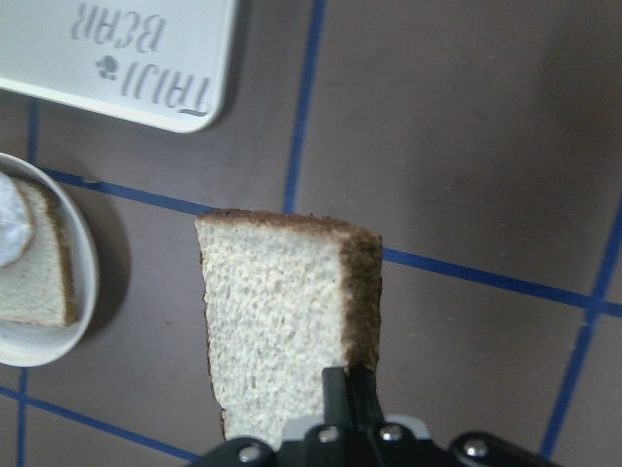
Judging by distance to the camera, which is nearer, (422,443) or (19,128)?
(422,443)

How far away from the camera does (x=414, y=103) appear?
0.33 m

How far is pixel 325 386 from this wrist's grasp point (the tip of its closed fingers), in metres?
0.02

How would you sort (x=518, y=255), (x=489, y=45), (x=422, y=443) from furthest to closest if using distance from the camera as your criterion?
(x=518, y=255) → (x=489, y=45) → (x=422, y=443)

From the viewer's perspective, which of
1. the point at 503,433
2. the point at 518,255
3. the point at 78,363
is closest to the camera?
the point at 518,255

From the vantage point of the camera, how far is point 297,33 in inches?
13.30

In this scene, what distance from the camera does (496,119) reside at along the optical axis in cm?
31.9

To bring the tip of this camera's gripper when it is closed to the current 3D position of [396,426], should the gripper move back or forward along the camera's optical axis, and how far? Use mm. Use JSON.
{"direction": "back", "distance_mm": 45}

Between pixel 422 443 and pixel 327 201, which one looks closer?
pixel 422 443

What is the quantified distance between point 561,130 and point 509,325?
14.7 centimetres

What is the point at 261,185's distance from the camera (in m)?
0.36

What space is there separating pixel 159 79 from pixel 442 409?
0.35 meters

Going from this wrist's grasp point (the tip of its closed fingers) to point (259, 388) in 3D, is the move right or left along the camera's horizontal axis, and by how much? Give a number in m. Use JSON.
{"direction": "left", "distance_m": 0.035}

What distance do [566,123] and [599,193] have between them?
0.05 meters

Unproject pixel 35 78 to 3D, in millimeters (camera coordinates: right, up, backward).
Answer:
(-246, 133, -390)

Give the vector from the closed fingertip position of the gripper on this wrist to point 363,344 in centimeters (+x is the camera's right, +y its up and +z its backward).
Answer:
(0.5, 2.1, 0.5)

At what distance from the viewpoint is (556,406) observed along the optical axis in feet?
1.14

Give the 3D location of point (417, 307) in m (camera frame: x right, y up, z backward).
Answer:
(0.080, -0.061, -0.356)

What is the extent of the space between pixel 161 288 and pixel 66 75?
7.89 inches

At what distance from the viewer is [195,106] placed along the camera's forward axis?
0.36 metres

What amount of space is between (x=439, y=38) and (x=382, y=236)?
0.15 meters

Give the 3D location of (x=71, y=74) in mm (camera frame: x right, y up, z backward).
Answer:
(-210, 133, -382)

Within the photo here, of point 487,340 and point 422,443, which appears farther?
point 487,340

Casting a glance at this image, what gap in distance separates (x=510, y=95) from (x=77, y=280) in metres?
0.39

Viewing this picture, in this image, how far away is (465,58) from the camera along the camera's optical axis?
0.32m

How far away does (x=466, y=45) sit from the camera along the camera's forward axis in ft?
1.03

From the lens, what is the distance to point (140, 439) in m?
0.44
